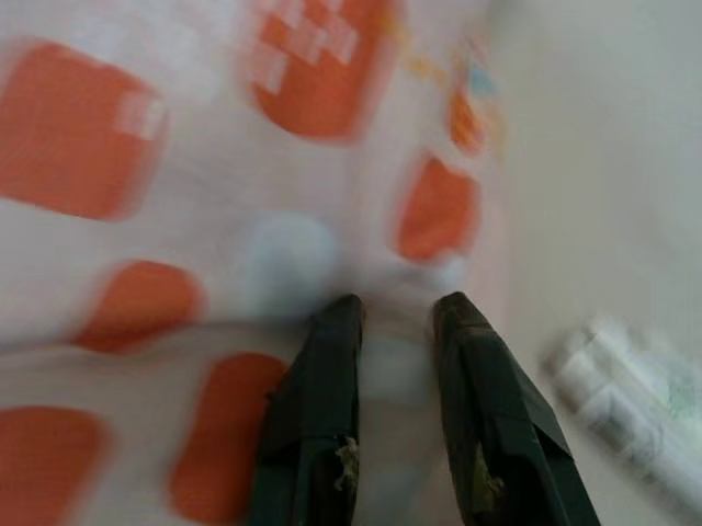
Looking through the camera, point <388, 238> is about 9.8 centimetres away.
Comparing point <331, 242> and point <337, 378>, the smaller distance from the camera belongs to point <337, 378>.
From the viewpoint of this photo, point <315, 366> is 7.5 centimetres away.
